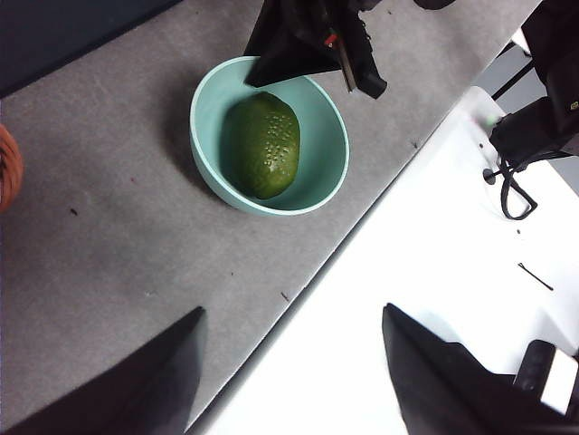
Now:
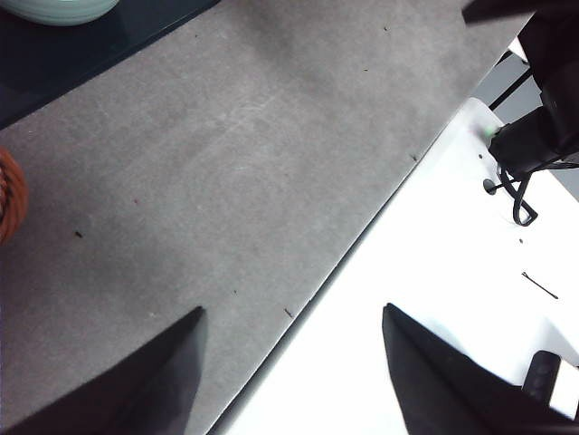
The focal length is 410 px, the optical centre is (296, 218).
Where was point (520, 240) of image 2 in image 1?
[518, 231]
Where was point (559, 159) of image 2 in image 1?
[557, 147]
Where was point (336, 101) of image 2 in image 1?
[339, 84]
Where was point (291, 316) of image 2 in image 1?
[288, 300]
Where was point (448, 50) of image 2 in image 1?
[452, 37]
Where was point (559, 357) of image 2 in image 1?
[554, 347]
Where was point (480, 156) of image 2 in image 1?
[481, 145]
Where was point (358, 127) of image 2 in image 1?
[360, 112]
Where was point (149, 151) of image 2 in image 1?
[147, 129]
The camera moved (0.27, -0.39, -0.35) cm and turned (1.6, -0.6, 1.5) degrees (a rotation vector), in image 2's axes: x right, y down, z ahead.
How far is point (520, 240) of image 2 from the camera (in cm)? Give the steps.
Match in image 1: (518, 231)
Lens distortion: small
Without the rotation = (518, 231) rotated by (-1.6, 0.6, -1.5) degrees = (524, 237)
Shift in x = 524 - 520 = 4 px, too small to triangulate
Depth by eye ~ 46.2 cm
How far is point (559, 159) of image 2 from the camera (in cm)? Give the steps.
Match in image 1: (557, 147)
Lens distortion: small
Without the rotation = (557, 147) rotated by (-1.6, 0.6, -1.5) degrees = (560, 151)
Shift in y = 151 - 159 = -8 px, too small to triangulate
Depth by eye ~ 42.3 cm
